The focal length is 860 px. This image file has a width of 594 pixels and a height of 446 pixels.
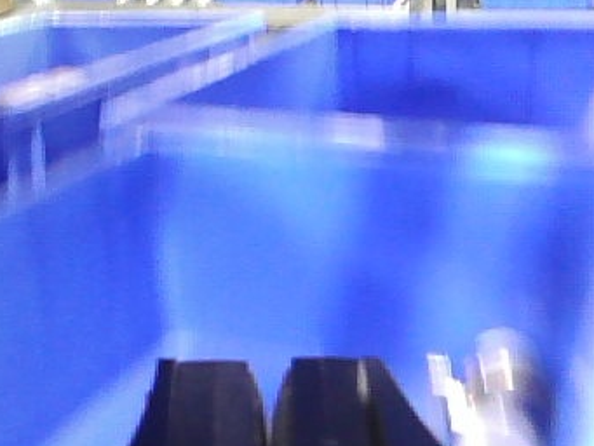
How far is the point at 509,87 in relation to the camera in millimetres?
909

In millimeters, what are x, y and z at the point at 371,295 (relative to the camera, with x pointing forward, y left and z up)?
(565, -48, -47)

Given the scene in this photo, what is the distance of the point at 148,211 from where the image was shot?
0.58 m

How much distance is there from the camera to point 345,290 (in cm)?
57.1

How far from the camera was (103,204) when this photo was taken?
538 millimetres

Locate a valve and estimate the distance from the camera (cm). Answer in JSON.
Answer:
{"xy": [499, 406], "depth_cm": 49.9}

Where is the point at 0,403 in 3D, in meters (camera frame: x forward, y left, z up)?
(0.469, 0.160, -0.098)

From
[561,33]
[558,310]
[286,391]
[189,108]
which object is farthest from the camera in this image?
[561,33]

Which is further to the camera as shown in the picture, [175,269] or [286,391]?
[175,269]

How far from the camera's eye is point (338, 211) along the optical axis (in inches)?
21.63

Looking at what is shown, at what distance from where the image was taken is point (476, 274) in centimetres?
52.9

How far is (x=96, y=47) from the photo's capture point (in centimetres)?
99.3

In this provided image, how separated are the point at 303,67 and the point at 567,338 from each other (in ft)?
1.43

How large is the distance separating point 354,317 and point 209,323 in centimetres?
11.0

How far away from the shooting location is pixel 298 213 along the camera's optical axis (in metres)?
0.56

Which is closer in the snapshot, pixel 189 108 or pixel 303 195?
pixel 303 195

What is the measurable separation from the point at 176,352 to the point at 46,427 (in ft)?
0.46

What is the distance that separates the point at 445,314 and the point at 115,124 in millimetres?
264
